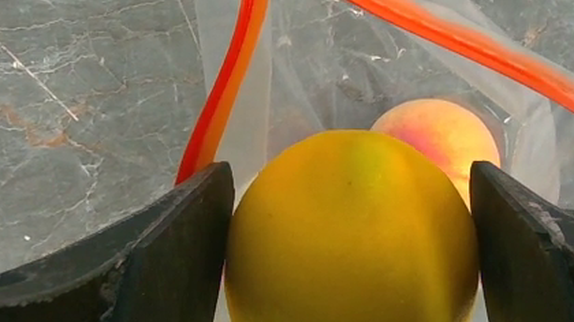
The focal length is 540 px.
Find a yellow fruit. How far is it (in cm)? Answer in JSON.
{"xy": [351, 262], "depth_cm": 11.0}
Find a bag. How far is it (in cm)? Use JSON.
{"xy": [324, 32], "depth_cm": 33.9}
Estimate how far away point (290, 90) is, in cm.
31.9
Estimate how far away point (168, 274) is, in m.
0.097
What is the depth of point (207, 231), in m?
0.121
